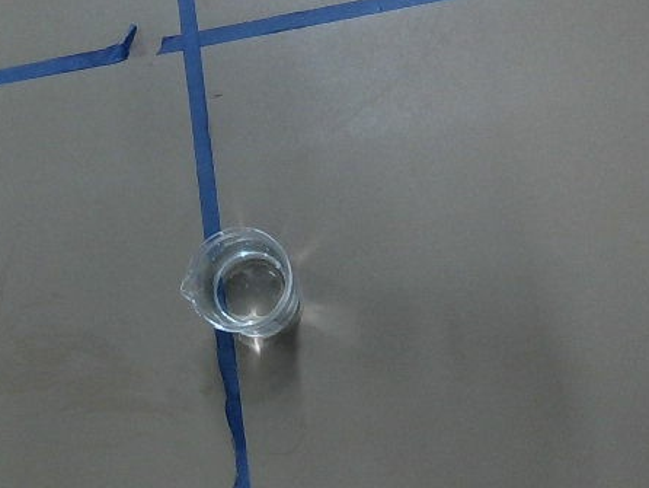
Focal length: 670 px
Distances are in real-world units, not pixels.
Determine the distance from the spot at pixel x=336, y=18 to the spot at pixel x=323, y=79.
3.9 centimeters.
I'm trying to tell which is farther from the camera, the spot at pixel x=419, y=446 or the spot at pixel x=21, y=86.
The spot at pixel x=21, y=86.
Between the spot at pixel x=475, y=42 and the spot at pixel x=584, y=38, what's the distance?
6.0 centimeters.
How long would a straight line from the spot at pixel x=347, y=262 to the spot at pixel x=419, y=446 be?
10.3 centimeters.
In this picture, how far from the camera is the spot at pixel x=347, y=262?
37.0 centimeters.
